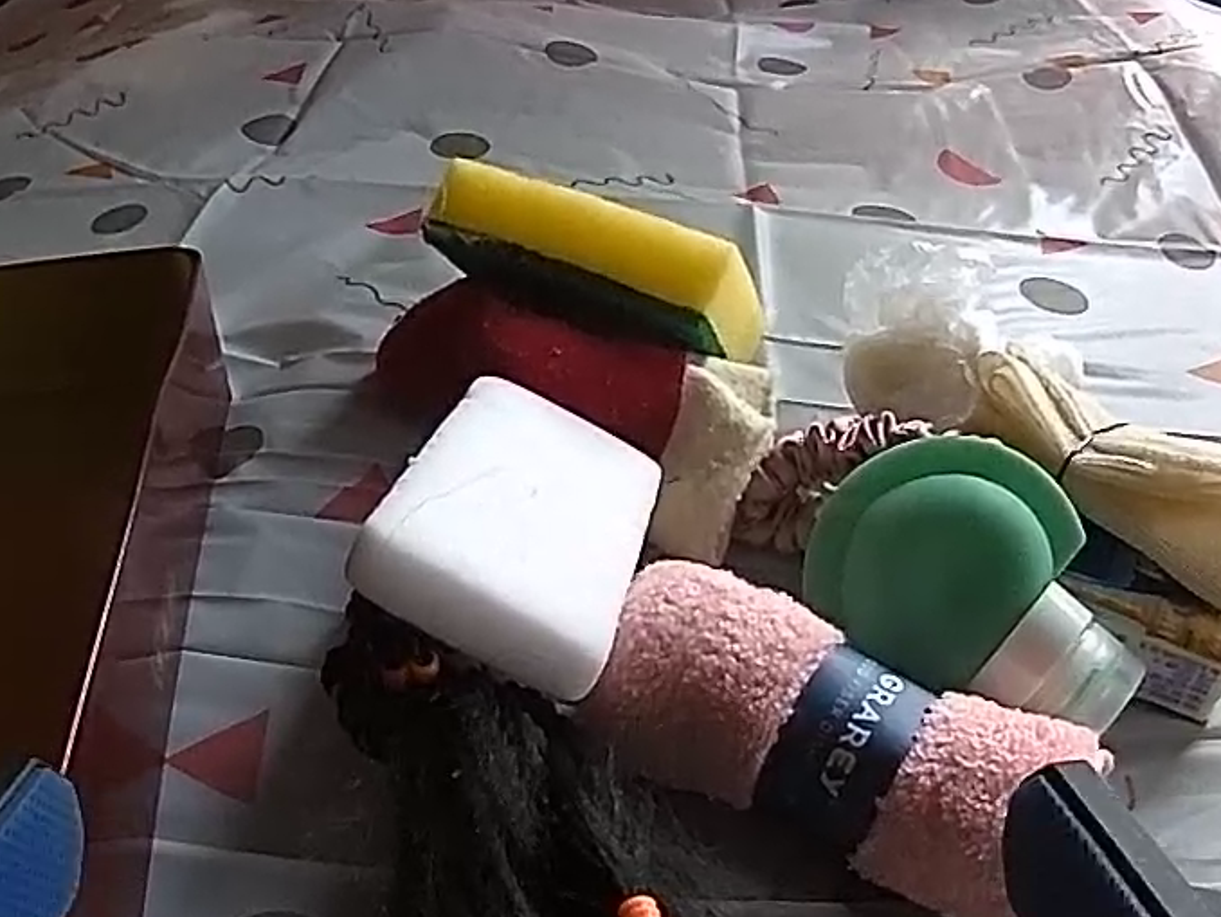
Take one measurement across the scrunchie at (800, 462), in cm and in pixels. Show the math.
Real span: about 5.4 cm
Edges: (734, 546), (876, 413)
Span in the image = sqrt((876 - 734)^2 + (546 - 413)^2) = 195 px
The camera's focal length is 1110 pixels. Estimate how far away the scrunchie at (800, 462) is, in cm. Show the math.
Distance = focal length * real span / span in the image = 1110 * 5.4 / 195 = 30.7 cm
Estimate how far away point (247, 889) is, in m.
0.22
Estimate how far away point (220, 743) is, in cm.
25.0
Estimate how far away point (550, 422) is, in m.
0.29
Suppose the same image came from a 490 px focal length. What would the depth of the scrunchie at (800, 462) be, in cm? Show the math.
Distance = focal length * real span / span in the image = 490 * 5.4 / 195 = 13.6 cm
